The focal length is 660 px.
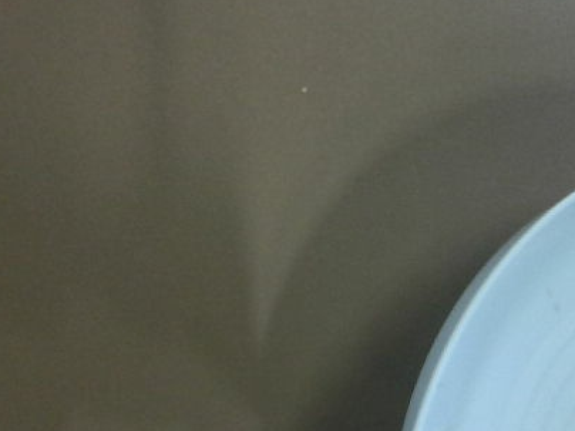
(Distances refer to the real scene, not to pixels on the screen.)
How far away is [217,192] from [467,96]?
75 mm

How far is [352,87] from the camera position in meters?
0.17

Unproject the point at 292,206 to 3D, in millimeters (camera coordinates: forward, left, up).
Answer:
(172, -1, 2)

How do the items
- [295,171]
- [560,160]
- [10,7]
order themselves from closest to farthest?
[10,7] < [295,171] < [560,160]

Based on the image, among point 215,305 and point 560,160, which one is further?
point 560,160

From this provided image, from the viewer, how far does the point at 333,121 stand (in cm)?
17.2

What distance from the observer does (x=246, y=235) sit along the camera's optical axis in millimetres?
169

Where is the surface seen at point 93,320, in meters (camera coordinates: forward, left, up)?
(0.162, 0.045, -0.025)

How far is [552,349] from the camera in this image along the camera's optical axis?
18.3 cm

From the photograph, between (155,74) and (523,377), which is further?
(523,377)

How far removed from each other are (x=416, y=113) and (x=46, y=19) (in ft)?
0.31

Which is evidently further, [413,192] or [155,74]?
[413,192]

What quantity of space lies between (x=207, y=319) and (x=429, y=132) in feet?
0.25

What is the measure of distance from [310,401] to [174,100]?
0.281ft

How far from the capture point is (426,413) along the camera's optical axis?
16.7 centimetres

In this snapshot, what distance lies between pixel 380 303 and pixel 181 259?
2.16 inches

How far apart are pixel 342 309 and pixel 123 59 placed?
84 millimetres

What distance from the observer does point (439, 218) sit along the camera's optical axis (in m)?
0.18

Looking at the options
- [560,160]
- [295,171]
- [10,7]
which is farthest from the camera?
[560,160]

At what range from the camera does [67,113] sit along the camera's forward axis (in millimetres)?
156

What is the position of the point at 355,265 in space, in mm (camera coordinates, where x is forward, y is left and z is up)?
(178, -18, -13)

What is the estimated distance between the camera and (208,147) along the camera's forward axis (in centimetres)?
16.5

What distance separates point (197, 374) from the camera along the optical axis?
0.555 ft
